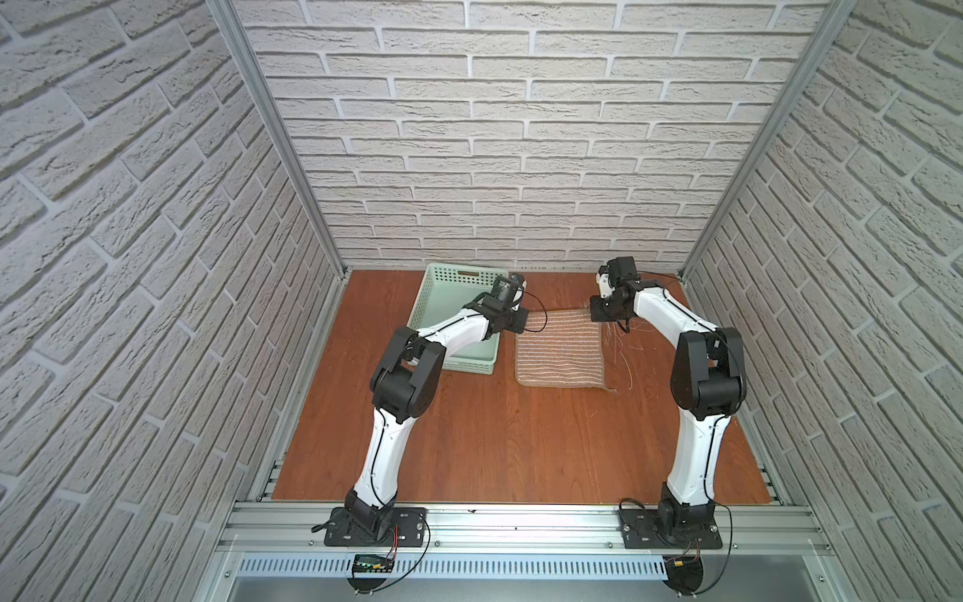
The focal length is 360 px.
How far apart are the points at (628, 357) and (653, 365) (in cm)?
6.8
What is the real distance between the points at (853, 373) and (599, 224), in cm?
68.5
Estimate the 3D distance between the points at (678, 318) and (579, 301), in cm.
52.6
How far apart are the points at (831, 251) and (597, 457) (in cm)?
64.9
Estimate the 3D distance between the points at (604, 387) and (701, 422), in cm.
37.6
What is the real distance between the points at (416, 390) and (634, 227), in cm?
88.3
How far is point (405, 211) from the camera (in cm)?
109.5
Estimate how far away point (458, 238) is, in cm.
117.2
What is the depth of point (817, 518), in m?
0.768
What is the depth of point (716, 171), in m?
0.990
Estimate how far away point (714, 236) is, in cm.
111.5
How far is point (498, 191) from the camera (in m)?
1.042
